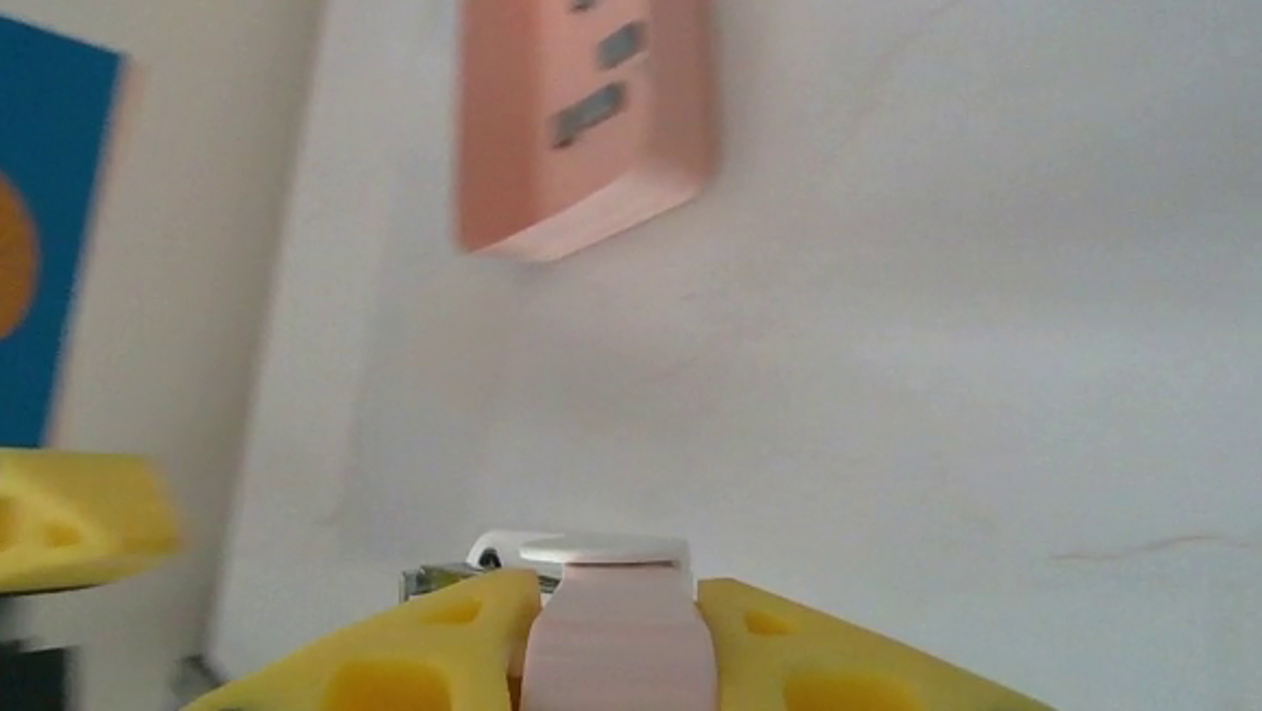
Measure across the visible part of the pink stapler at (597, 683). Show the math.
True size ~ 1.5 cm
Opposite edges: (522, 685), (716, 682)
Size in pixels = sqrt((716 - 522)**2 + (685 - 682)**2) = 194 px
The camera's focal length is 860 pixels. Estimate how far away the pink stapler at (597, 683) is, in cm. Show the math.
Depth = focal length * true size / size in pixels = 860 * 1.5 / 194 = 6.6 cm
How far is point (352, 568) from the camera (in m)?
0.508
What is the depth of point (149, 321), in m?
0.706
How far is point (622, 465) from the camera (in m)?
0.344
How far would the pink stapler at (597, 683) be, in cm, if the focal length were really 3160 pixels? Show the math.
Depth = focal length * true size / size in pixels = 3160 * 1.5 / 194 = 24.4 cm
